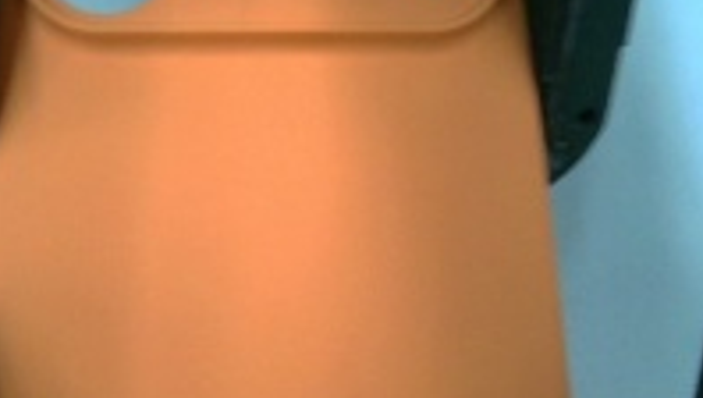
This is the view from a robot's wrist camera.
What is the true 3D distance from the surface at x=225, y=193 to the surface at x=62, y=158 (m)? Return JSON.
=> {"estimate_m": 0.019}
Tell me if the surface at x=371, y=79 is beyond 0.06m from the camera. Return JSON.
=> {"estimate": true}
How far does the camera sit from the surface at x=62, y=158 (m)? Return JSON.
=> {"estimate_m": 0.086}
